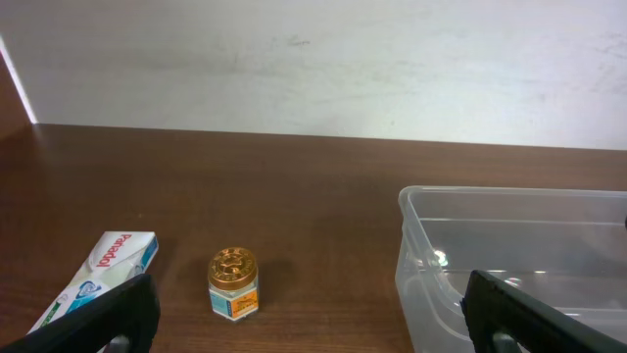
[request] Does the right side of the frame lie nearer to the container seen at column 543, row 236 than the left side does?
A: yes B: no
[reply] A
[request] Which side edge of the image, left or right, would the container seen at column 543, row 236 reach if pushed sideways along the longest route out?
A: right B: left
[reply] B
